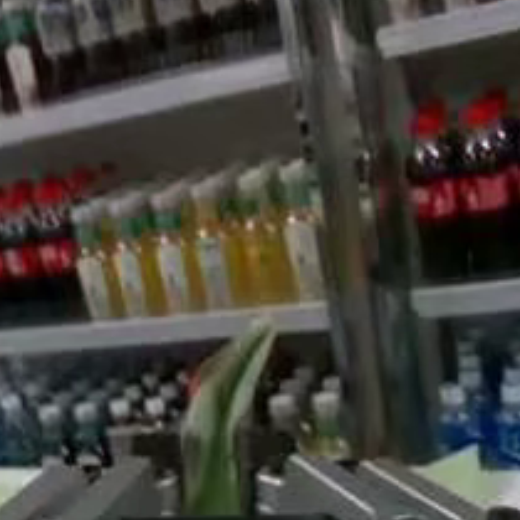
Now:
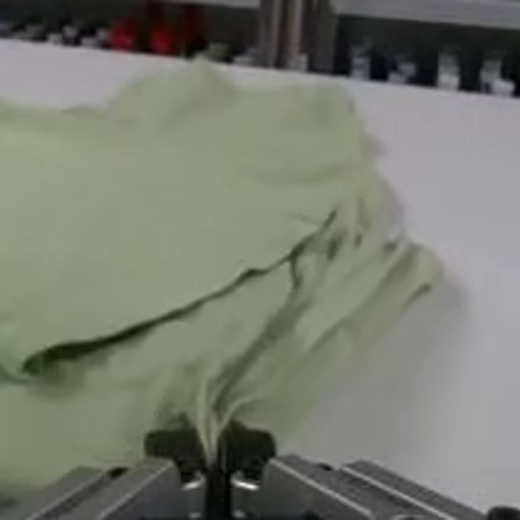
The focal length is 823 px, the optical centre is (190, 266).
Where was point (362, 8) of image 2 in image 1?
[451, 307]
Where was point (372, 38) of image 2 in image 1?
[481, 328]
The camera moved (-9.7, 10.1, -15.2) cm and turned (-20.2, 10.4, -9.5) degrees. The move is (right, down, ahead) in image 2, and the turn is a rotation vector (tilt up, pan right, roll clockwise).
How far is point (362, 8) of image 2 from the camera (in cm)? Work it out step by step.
Match in image 1: (451, 307)
Lens distortion: small
With the camera's turn undone = (451, 307) rotated by (20.2, -10.4, 9.5) degrees = (314, 45)
Disparity in x = 314 - 362 = -48 px
Pixels from centre = 314 - 190 = 124 px
Depth = (focal length · move right - pixels from centre · move ahead) / disparity = (823 · (-9.7) - 124 · (-15.2)) / (-48) = (-7983.1 - (-1884.8)) / (-48) = -6098.3 / (-48) = 127.0 cm
